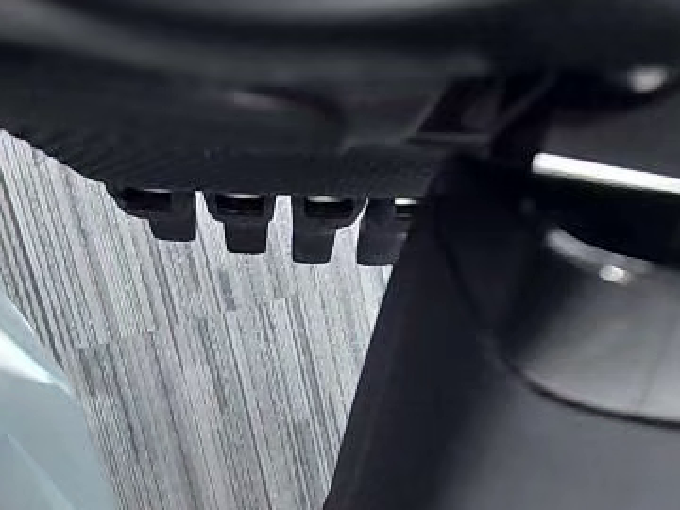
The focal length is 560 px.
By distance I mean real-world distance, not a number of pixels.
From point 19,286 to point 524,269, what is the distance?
57.5 cm

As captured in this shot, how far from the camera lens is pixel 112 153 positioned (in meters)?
0.067

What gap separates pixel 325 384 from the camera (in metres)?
0.702

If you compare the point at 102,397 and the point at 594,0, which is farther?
the point at 102,397

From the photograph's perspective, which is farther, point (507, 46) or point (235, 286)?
point (235, 286)

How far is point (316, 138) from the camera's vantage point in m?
0.056

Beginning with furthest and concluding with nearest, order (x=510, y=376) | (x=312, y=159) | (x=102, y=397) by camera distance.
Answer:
(x=102, y=397)
(x=312, y=159)
(x=510, y=376)

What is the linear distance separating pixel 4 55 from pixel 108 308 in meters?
0.562

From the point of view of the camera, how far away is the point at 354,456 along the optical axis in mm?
61

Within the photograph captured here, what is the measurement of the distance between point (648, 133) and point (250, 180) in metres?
0.051

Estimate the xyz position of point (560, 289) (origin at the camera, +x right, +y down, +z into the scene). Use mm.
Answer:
(16, 3, 43)

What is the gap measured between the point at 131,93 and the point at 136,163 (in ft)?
0.079

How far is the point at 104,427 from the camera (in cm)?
55.0

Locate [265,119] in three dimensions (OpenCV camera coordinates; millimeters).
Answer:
(-7, -12, 53)

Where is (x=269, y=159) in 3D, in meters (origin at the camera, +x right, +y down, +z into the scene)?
(-0.010, -0.013, 0.077)

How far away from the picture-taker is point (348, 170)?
0.231 ft

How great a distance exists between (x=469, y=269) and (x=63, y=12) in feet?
0.124

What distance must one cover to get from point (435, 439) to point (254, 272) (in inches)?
24.48

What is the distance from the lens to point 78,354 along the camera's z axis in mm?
542

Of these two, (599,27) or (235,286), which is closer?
(599,27)

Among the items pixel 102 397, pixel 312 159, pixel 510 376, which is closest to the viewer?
pixel 510 376

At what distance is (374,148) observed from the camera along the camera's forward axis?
58 millimetres

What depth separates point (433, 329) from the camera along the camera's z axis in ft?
0.164
